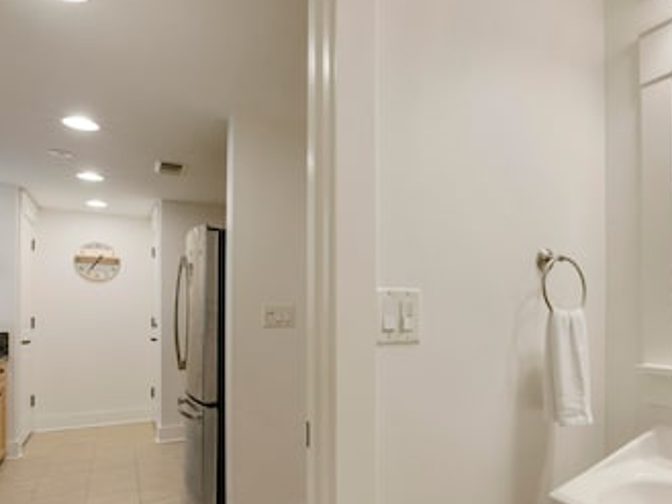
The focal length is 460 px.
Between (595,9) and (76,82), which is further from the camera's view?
(76,82)

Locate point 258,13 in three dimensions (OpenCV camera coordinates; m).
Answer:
(-0.24, -0.86, 1.92)

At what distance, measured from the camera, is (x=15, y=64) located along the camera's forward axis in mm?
2496

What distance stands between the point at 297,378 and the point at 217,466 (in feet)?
2.18

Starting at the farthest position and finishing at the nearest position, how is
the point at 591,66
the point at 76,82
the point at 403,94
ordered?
the point at 76,82 > the point at 591,66 > the point at 403,94

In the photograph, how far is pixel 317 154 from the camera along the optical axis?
1.10 metres

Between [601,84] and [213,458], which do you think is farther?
[213,458]

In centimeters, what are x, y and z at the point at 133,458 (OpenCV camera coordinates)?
(-169, 186, 427)

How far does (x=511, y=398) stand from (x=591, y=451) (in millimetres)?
427

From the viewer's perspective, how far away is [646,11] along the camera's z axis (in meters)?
1.41

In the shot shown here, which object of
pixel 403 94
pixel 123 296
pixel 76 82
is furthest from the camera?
pixel 123 296

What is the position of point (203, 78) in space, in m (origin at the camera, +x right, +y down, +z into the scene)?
(-0.57, -0.79, 2.46)

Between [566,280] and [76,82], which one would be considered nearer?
[566,280]

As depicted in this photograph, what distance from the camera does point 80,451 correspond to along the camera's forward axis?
4.51 meters

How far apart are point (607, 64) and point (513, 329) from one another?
101 centimetres

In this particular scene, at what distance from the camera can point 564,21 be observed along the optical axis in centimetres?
146

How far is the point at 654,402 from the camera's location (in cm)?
123

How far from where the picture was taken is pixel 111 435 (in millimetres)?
5088

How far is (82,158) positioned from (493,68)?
3.34 metres

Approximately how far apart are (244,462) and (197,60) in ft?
6.63

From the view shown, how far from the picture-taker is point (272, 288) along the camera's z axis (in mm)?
2793

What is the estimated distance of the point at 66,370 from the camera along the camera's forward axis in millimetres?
5495

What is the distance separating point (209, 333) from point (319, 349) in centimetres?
194
